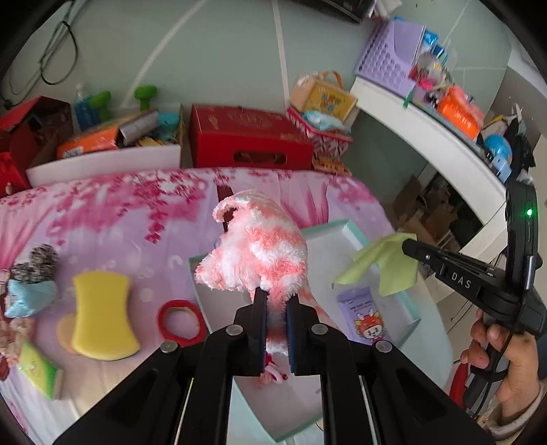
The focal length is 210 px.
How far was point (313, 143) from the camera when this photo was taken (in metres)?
0.62

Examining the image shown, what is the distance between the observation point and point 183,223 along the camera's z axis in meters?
0.30

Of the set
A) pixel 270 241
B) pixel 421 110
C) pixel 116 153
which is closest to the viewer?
pixel 270 241

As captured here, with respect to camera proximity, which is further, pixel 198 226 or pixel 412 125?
pixel 412 125

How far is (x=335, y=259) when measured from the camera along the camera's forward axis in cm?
33.8

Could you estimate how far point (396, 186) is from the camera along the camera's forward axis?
1411mm

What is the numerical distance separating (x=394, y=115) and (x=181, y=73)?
67.1cm

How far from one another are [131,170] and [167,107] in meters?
0.32

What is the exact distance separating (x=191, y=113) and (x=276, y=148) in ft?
0.95

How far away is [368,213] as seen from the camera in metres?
0.47

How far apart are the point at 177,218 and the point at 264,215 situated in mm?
235

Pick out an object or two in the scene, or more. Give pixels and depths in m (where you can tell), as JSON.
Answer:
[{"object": "red ring", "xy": [179, 318]}, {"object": "curvy yellow sponge", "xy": [103, 315], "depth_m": 0.149}, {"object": "pink blossom-print tablecloth", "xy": [113, 212], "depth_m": 0.265}, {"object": "lilac packet", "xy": [362, 317], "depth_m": 0.262}]

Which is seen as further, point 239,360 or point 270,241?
point 270,241

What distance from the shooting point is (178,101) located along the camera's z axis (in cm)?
52.3

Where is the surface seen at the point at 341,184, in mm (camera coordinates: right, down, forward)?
(180, -133, 520)

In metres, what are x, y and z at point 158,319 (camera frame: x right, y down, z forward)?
(-0.123, 0.090, 0.190)

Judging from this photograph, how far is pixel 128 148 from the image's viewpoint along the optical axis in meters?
0.32

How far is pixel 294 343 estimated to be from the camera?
0.07 m
